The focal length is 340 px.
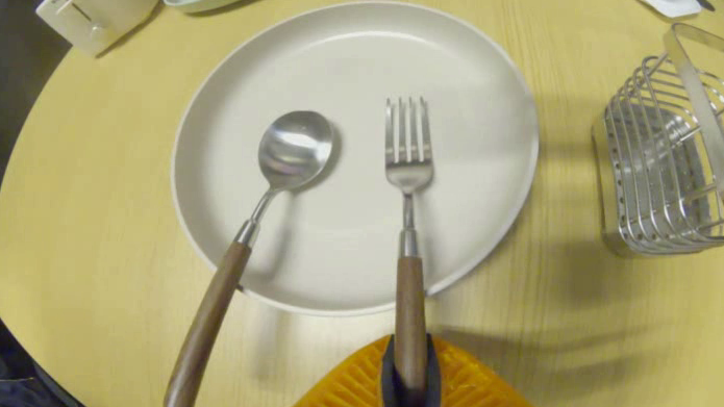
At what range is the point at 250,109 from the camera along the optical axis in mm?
225

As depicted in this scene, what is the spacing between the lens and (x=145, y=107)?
26.7 centimetres

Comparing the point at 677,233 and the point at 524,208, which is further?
the point at 524,208

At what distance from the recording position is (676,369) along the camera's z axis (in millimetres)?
116

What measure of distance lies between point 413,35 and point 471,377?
0.770 ft

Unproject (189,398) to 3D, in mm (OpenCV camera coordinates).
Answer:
(-80, 94, 111)

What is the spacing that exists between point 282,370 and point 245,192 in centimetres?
12.4

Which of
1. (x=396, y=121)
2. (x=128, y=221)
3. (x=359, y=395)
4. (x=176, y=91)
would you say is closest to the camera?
(x=359, y=395)

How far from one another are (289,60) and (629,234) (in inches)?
9.99

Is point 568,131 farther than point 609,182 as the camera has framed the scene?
Yes

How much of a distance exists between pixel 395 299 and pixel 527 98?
137mm

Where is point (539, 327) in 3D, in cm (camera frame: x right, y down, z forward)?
(9.2, 7.6, 15.2)

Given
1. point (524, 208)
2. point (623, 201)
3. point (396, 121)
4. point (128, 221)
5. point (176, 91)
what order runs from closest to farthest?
point (623, 201) < point (524, 208) < point (396, 121) < point (128, 221) < point (176, 91)

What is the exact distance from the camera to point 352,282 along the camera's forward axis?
0.172m

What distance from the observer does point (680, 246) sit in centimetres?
10.6

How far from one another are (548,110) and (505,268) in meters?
0.122

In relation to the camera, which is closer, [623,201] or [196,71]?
[623,201]

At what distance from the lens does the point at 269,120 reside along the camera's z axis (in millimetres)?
220

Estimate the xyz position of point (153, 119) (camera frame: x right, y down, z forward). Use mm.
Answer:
(-191, -87, 258)

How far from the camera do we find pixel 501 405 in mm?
82

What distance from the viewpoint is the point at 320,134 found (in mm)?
202

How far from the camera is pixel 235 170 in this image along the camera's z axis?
21.3cm

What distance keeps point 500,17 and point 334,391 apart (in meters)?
0.307
